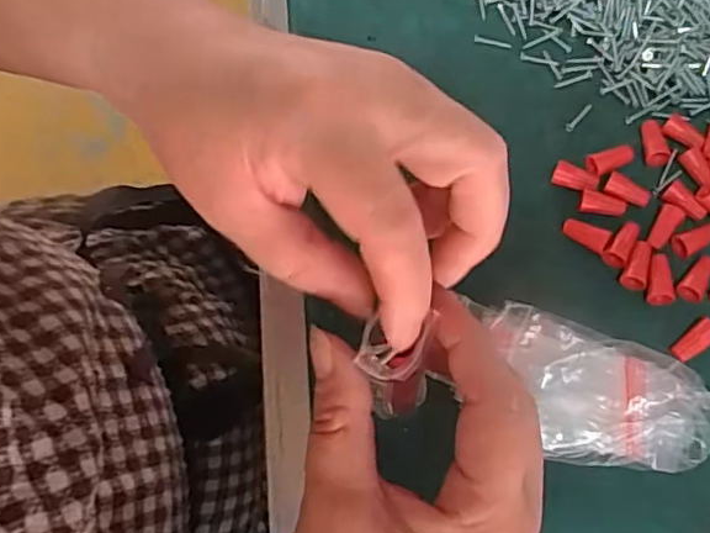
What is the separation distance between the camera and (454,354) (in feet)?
0.71

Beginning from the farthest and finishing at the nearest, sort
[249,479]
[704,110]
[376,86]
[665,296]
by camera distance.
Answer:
1. [249,479]
2. [704,110]
3. [665,296]
4. [376,86]

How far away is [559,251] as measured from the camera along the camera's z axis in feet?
1.06

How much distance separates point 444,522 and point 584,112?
236 millimetres

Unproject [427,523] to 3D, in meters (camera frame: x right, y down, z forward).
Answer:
(0.022, 0.075, 0.201)

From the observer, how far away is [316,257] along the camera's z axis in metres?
0.22

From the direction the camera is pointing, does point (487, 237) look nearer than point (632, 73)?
Yes

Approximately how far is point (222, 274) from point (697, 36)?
1.028ft

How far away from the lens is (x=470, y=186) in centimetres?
20.1

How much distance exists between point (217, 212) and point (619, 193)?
0.20 m

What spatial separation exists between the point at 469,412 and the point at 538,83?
22.0cm

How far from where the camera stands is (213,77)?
0.21 meters

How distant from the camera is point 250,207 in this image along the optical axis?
214mm

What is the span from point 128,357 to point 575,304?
202 mm

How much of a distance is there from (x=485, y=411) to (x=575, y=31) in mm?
249

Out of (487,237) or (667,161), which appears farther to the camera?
(667,161)

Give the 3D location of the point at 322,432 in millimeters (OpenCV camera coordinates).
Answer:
(-9, 50, 213)

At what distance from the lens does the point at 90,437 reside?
0.824ft

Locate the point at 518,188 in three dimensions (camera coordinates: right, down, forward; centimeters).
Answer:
(8.4, -4.0, 34.3)

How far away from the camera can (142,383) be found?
318mm

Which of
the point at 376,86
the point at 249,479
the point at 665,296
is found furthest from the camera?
the point at 249,479

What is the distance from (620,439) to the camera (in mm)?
278
